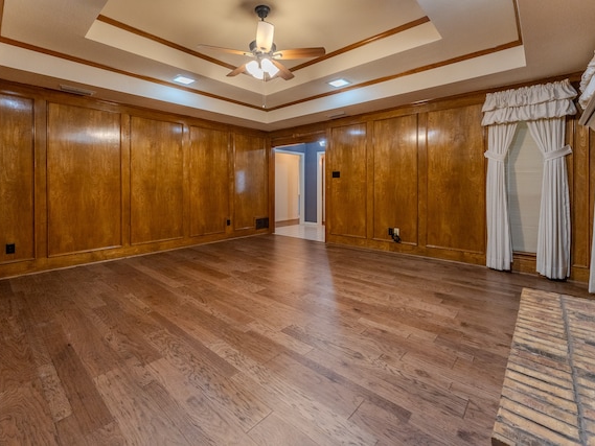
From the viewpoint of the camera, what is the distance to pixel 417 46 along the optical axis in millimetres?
3276

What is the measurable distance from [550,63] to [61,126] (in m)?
5.81

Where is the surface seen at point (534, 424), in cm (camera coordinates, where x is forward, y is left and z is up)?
(57, -43, -37)

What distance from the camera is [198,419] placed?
4.59ft

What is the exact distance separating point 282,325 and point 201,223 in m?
3.78

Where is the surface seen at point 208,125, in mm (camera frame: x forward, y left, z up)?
(5602, 1684, 1830)

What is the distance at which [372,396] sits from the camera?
158cm

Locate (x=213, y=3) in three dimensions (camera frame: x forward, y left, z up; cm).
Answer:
(281, 80, 207)

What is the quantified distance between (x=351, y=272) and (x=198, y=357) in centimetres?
243

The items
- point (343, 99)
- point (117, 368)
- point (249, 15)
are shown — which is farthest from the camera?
point (343, 99)

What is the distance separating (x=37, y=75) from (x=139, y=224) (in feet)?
7.45

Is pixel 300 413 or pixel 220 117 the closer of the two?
pixel 300 413

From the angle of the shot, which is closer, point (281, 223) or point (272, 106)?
point (272, 106)

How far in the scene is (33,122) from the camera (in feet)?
12.0

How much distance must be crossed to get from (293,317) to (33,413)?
168 centimetres

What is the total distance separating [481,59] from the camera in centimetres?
351

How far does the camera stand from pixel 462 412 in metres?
1.48

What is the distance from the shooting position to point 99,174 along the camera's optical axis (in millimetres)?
4269

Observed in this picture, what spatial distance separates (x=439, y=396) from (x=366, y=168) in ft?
13.6

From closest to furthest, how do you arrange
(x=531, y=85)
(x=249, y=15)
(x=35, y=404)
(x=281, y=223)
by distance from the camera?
(x=35, y=404)
(x=249, y=15)
(x=531, y=85)
(x=281, y=223)

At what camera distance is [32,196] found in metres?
3.70

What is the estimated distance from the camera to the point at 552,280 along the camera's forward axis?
11.8ft

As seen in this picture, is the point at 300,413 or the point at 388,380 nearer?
the point at 300,413
